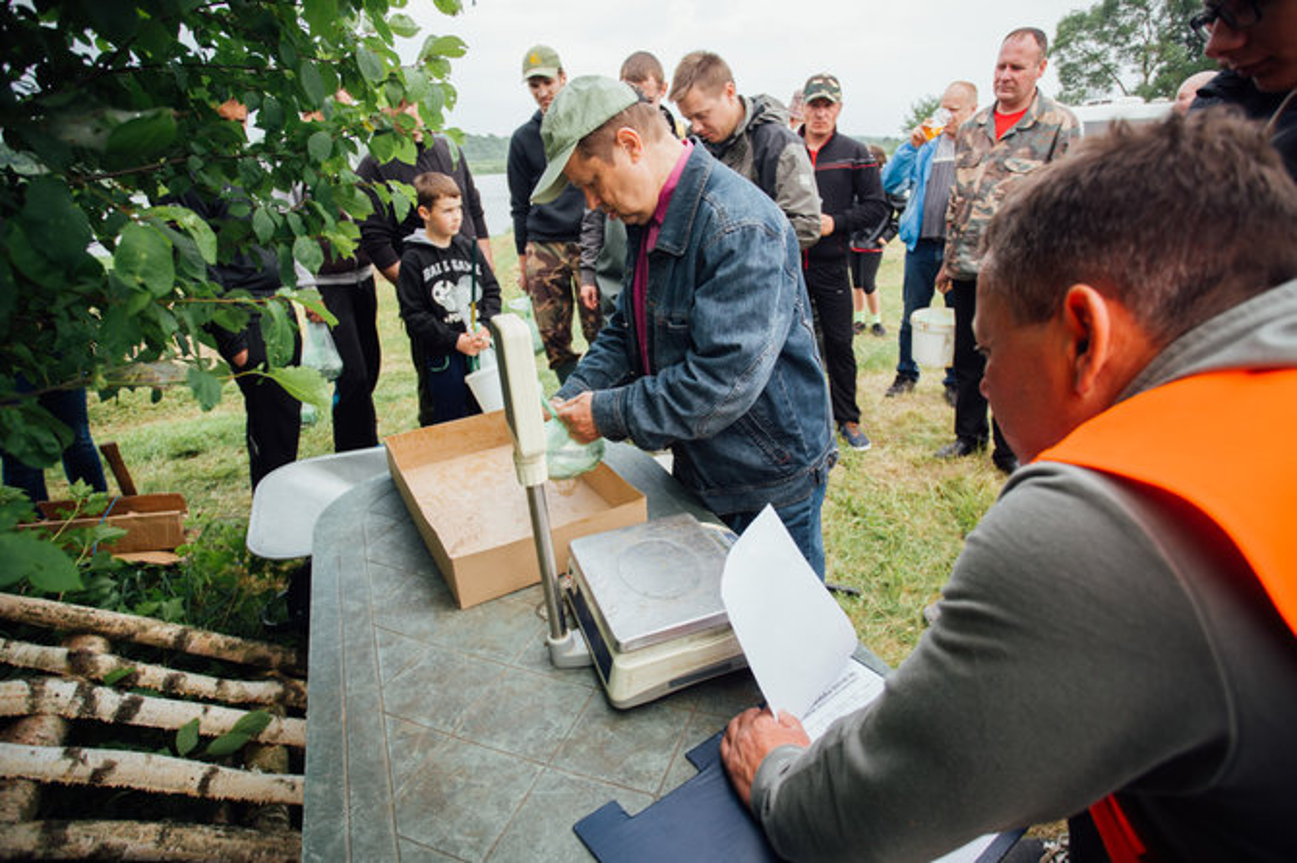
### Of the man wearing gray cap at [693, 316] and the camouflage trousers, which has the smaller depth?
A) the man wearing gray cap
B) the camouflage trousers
A)

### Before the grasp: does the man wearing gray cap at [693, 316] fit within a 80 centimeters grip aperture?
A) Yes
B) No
A)

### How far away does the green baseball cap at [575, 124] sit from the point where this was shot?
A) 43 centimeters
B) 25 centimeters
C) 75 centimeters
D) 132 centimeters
D)

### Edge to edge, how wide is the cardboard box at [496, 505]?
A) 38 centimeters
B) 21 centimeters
A)

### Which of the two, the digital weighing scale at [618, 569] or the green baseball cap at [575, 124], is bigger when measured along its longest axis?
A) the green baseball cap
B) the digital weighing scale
B)

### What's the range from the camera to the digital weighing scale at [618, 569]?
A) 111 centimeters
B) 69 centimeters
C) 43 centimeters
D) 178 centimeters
A)

